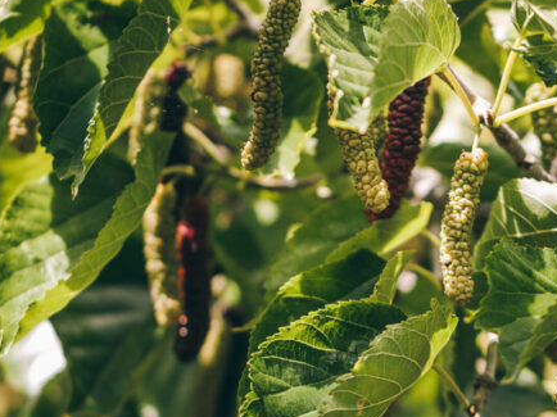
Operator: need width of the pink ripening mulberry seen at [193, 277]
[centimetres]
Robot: 1.1 cm
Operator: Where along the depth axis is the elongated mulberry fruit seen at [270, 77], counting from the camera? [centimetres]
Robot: 44.4 cm
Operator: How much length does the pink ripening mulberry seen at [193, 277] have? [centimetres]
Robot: 5.9 cm
